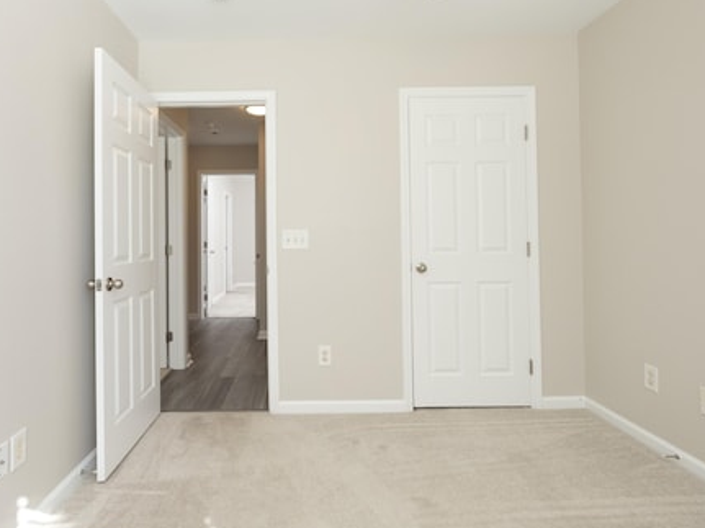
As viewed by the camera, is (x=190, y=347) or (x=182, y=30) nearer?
(x=182, y=30)

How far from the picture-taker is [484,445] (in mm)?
2600

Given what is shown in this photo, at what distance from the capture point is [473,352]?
3118mm

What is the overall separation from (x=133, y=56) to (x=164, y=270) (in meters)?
1.70

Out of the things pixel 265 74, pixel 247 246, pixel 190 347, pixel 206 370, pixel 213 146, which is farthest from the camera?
pixel 247 246

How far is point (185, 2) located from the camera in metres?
2.30

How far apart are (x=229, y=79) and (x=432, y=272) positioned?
5.86 ft

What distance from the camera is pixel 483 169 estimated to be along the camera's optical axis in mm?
3057

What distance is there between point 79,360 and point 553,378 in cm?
276

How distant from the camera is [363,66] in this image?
293 cm

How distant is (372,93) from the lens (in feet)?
9.65

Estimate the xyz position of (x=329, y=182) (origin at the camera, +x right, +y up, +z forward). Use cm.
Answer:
(-16, 53, 294)

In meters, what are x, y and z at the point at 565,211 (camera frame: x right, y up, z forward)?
(1.31, 0.34, 3.12)

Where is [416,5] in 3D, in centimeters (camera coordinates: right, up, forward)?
(34, 142, 253)

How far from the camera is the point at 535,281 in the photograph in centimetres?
312

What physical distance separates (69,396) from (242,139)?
4.79 metres

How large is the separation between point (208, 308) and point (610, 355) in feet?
20.0

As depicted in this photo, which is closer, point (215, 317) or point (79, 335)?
point (79, 335)

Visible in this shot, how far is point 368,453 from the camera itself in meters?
2.45

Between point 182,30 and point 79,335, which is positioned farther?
point 182,30

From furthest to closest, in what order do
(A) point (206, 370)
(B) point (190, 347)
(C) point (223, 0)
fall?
1. (B) point (190, 347)
2. (A) point (206, 370)
3. (C) point (223, 0)

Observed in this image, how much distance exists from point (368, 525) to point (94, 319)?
1533mm

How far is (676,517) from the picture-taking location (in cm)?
203
